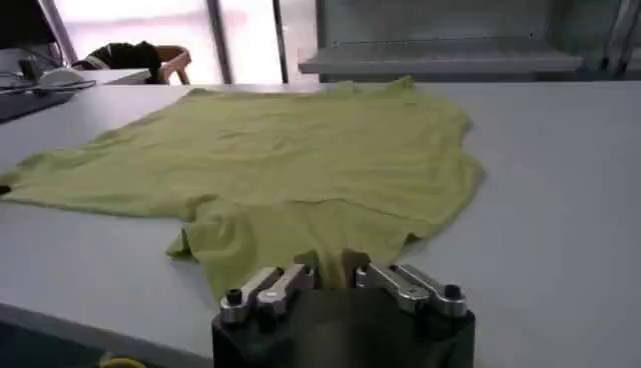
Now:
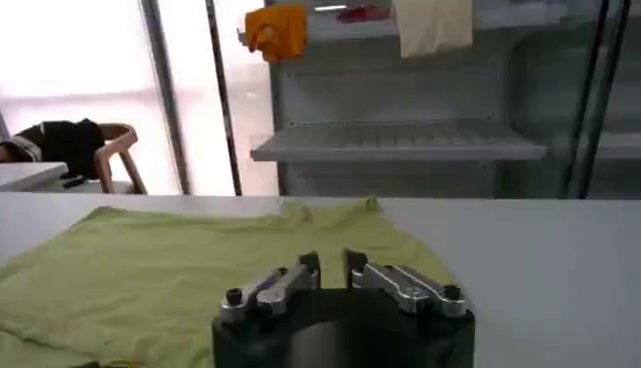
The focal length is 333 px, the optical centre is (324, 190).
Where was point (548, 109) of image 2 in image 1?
[595, 22]
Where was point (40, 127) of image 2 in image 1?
[107, 48]
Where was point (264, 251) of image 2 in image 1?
[328, 108]
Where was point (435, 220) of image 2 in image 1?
[459, 94]
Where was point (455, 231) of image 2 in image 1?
[474, 99]
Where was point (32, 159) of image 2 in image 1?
hidden
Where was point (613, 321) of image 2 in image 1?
[572, 135]
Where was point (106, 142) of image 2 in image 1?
[163, 63]
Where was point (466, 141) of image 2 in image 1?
[503, 55]
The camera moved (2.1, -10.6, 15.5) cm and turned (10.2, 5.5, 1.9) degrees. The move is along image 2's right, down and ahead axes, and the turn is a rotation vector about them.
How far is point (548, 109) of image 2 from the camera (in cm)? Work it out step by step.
In image 1: (595, 22)
Lens distortion: small
Without the rotation = (595, 22) rotated by (-10.2, -5.5, -1.9) degrees = (526, 92)
Disparity in x = 526 - 548 = -22 px
Pixels from centre = 526 - 324 = 202 px
Depth = (focal length * move right - pixels from centre * move ahead) / disparity = (333 * 2.1 - 202 * 15.5) / (-22) = (699.3 - 3131) / (-22) = -2431.7 / (-22) = 110.5 cm
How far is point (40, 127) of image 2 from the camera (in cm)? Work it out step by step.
In image 1: (107, 48)
Lens distortion: small
Without the rotation = (107, 48) rotated by (-10.2, -5.5, -1.9) degrees = (69, 114)
Disparity in x = 69 - 40 = 29 px
Pixels from centre = 69 - 324 = -255 px
Depth = (focal length * move right - pixels from centre * move ahead) / disparity = (333 * 2.1 - (-255) * 15.5) / 29 = (699.3 - (-3952.5)) / 29 = 4651.8 / 29 = 160.4 cm
